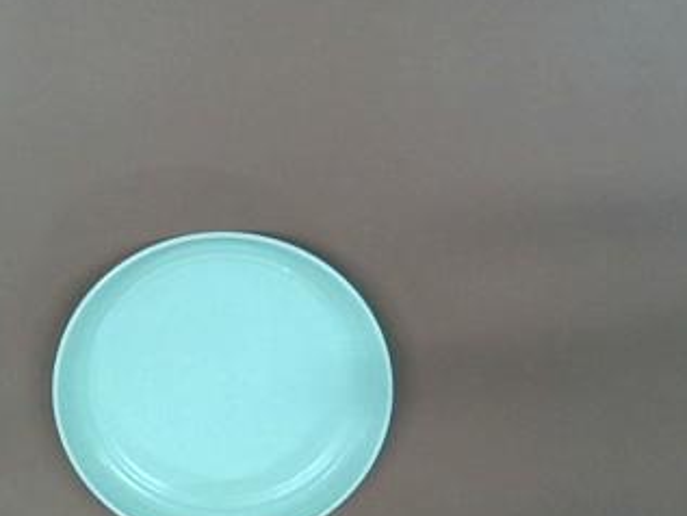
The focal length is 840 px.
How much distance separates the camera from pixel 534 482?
54.2cm

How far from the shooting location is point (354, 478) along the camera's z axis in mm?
504

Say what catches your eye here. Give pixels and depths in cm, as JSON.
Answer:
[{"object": "green plate", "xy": [224, 389], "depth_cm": 50.4}]

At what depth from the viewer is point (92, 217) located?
18.80 inches

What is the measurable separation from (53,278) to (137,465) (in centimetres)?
12.5

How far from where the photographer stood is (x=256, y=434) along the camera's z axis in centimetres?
51.1

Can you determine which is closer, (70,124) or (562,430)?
(70,124)

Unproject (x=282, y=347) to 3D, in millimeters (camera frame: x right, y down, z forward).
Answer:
(-37, 54, 502)

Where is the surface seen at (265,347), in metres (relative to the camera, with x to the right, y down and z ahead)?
(-0.047, 0.054, 0.501)

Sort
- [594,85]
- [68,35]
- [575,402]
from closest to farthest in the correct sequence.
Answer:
[68,35] < [594,85] < [575,402]

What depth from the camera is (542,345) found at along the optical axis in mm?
522

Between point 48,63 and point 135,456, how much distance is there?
0.235 metres

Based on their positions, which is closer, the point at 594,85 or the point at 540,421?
the point at 594,85

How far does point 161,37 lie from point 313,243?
0.469 ft

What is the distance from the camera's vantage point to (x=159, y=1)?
0.456 m

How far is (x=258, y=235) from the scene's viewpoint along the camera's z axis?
1.530 ft

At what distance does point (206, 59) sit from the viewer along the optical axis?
18.34 inches

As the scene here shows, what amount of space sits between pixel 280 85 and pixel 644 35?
20.8cm
